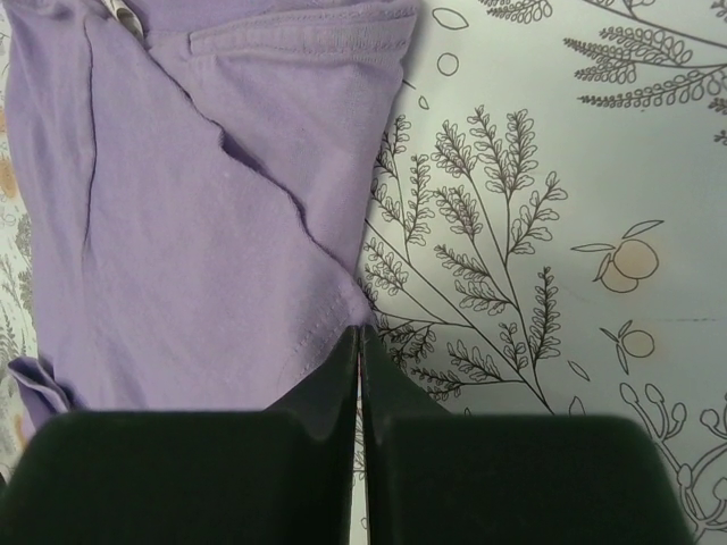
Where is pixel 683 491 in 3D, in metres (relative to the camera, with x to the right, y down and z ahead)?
(0.077, 0.051, 0.106)

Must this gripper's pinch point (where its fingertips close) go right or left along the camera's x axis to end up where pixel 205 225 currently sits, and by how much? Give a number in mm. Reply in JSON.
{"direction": "left", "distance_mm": 61}

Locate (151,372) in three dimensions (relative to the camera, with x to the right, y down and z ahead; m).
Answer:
(-0.107, 0.048, 0.224)

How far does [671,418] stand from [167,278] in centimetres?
19.0

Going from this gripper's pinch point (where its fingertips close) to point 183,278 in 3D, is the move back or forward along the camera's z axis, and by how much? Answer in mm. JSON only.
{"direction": "forward", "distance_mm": 42}

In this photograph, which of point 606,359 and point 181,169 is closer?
point 606,359

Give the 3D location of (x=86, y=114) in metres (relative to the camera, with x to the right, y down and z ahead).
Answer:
(-0.129, -0.076, 0.206)

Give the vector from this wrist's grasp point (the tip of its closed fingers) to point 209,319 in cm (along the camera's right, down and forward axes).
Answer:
(-6.3, -0.2, 3.8)

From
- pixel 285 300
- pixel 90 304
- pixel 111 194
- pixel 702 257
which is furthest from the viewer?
pixel 90 304

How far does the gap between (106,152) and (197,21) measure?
0.084 m

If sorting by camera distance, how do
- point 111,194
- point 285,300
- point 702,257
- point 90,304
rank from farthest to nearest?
1. point 90,304
2. point 111,194
3. point 285,300
4. point 702,257

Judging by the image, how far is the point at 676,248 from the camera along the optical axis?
0.322 ft

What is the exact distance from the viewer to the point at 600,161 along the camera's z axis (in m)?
0.104

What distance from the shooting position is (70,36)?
197 millimetres

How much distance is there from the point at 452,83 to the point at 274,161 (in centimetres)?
6.3

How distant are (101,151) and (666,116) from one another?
0.738ft

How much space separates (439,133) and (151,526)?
0.383 ft

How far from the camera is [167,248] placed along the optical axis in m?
0.194

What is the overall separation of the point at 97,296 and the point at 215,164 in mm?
125

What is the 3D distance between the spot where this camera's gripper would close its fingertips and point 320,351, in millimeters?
17

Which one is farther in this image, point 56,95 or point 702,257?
point 56,95

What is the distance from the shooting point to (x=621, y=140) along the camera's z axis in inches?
3.95

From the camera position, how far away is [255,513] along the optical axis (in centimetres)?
3.0

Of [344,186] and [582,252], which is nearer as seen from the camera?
[582,252]

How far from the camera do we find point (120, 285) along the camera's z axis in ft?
0.732

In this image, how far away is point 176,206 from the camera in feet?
0.601

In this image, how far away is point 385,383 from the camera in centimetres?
9.4
